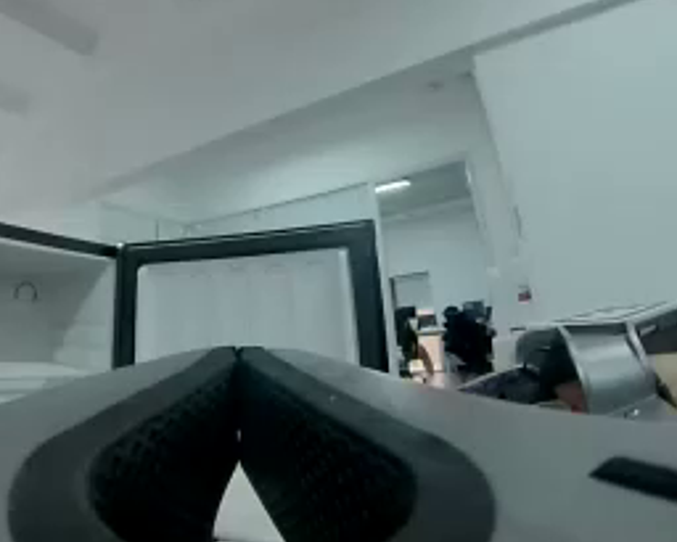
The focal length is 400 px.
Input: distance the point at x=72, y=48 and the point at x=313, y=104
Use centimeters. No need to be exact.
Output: 266
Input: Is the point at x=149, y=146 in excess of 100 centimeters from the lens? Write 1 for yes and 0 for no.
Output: 1
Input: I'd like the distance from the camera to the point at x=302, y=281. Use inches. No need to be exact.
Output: 25
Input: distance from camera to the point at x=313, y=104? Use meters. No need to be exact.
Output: 2.39
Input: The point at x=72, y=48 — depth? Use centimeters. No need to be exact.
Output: 287
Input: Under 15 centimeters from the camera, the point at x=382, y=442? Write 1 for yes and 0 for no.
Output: 1
